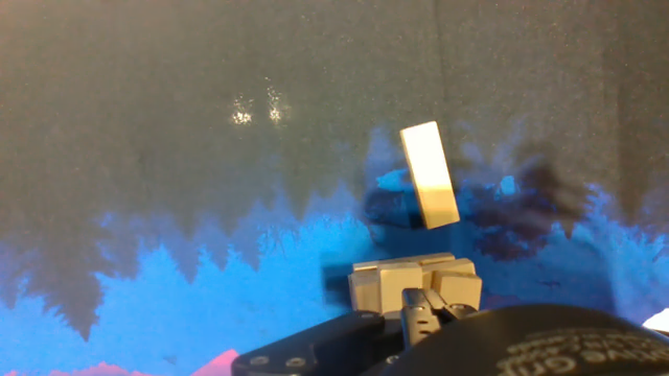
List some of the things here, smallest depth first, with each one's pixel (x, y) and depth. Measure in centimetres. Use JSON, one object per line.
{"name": "wooden block", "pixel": [454, 287], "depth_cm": 26.8}
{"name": "wooden block", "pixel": [393, 278], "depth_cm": 26.8}
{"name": "wooden block", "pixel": [364, 286], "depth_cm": 28.4}
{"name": "wooden block", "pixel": [463, 265], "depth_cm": 29.0}
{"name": "wooden block", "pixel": [432, 258], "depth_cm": 34.1}
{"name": "wooden block", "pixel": [423, 150], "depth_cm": 35.2}

